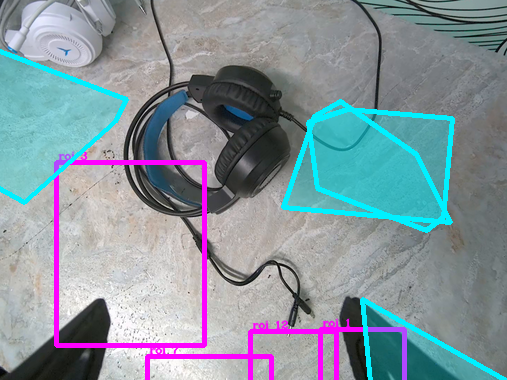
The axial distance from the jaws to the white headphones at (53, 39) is 33.3 cm.
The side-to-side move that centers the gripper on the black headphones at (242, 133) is 2.3 cm to the right.
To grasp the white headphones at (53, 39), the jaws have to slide left.
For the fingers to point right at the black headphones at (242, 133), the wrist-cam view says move up.
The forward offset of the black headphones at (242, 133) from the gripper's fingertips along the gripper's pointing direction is 18.8 cm.
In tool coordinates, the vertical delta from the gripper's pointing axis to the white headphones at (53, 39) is 10.0 cm up.
